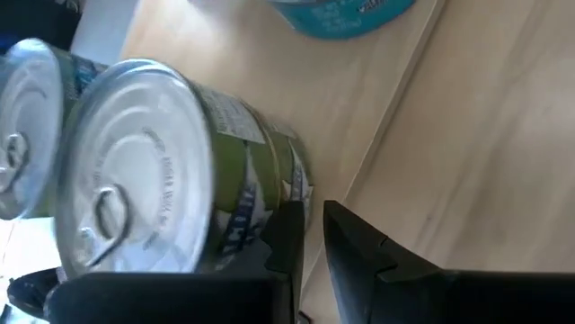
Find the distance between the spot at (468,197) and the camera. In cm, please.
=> 13.8 cm
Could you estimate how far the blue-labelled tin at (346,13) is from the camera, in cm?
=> 11.2 cm
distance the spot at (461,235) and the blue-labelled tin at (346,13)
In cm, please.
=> 11.3 cm
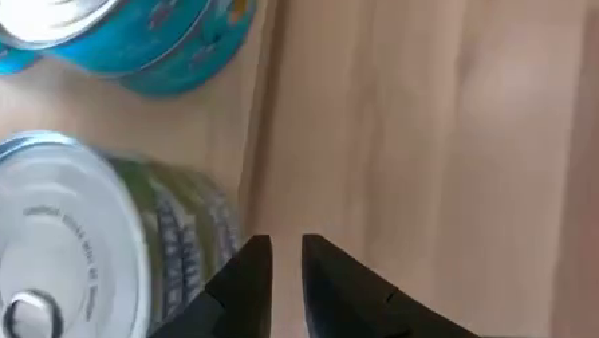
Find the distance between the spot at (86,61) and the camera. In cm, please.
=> 13.1 cm
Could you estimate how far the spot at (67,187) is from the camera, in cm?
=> 11.9 cm
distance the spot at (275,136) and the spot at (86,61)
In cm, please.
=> 10.1 cm
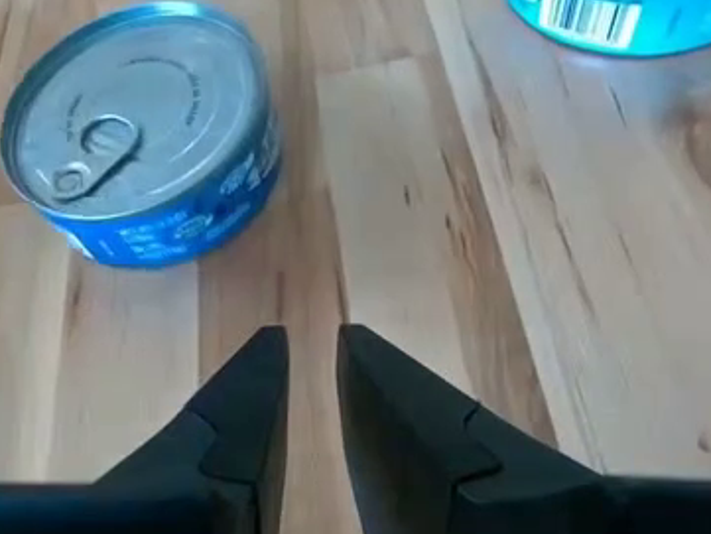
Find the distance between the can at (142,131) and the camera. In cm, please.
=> 17.6 cm
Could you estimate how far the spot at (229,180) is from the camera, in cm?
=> 17.5 cm
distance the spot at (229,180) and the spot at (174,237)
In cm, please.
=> 2.3 cm
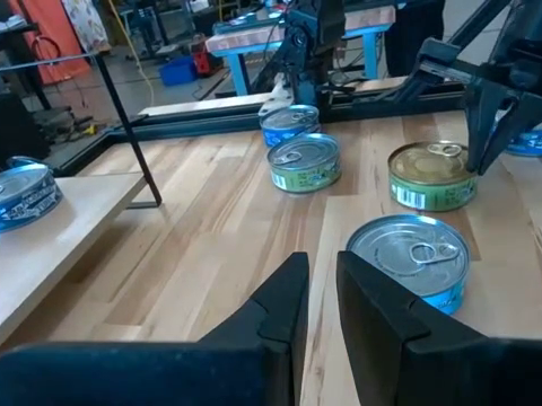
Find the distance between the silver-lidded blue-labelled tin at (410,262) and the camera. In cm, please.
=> 25.1 cm
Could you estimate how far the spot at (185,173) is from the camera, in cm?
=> 51.7 cm
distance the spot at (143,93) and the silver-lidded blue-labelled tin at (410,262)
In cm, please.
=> 470.4 cm
